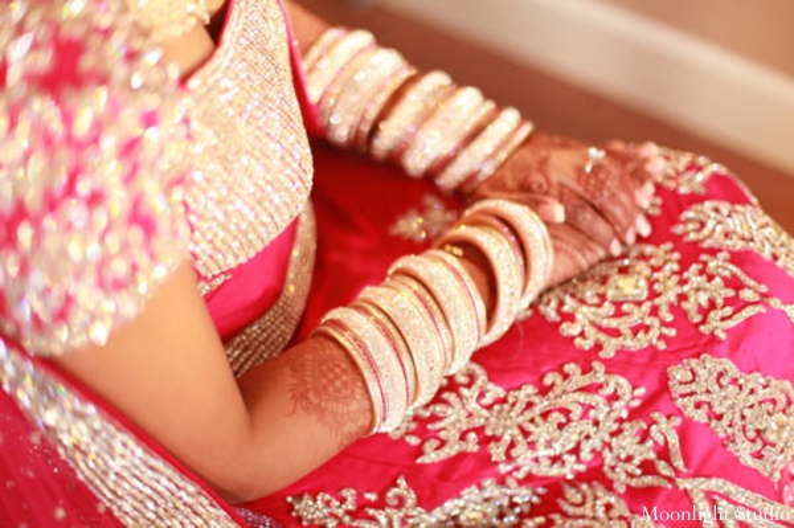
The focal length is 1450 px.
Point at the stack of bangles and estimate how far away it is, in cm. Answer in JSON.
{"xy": [441, 306], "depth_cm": 78.1}
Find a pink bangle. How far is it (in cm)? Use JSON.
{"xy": [499, 273], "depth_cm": 81.0}
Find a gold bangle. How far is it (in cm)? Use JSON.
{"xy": [371, 363], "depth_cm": 75.3}
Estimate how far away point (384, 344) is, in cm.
75.6
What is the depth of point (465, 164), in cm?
89.7
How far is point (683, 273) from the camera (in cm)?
84.8
